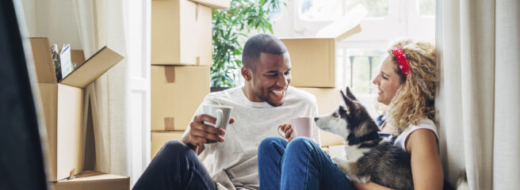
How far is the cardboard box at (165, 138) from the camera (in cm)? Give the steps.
Edges: (150, 134), (183, 134)
Physical size ≈ 18.7 cm
Apparent size = 183 - 150 = 33 px
Focal length ≈ 420 px
Distance from the camera = focal length * physical size / apparent size = 420 * 18.7 / 33 = 238.0 cm
